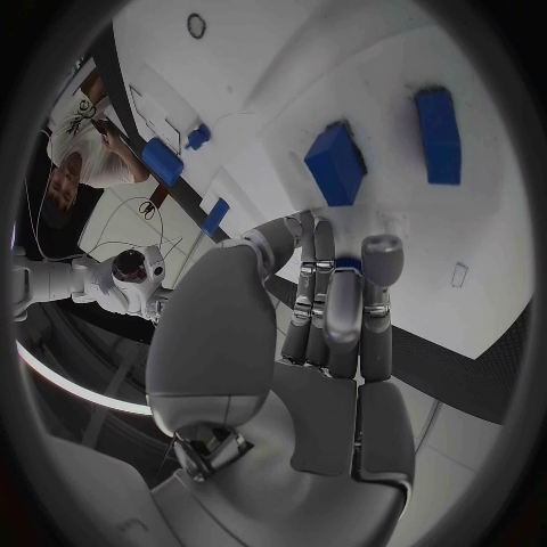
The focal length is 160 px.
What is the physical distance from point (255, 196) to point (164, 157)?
5.88 inches

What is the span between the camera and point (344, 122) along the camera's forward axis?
0.04 m

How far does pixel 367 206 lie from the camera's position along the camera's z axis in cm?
7.8

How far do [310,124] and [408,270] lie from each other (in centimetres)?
10.0

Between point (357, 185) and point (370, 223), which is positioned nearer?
point (357, 185)

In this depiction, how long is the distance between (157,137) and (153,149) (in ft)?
0.06

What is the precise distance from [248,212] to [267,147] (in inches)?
3.40

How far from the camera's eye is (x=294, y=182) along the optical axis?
0.09 meters

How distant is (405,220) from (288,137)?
71 millimetres

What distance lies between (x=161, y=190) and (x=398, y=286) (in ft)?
3.70

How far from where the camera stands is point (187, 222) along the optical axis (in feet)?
4.25

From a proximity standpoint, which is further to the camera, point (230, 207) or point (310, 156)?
point (230, 207)

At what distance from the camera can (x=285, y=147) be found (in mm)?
72

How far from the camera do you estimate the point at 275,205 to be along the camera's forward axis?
0.458ft

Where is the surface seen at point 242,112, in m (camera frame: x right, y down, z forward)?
(-0.020, -0.079, 0.073)

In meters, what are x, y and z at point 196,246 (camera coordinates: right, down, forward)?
(-0.817, -0.229, 1.471)

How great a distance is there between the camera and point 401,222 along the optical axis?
0.222ft

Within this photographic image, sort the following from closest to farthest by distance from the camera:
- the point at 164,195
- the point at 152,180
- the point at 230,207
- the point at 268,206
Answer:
the point at 268,206
the point at 230,207
the point at 164,195
the point at 152,180

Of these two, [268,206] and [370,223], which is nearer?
[370,223]

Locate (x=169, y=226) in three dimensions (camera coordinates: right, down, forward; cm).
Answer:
(-95.5, -34.6, 117.3)

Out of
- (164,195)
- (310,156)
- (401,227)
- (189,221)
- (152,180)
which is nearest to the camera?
(310,156)

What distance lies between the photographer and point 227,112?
78 millimetres

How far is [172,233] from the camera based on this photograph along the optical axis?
121.6 centimetres
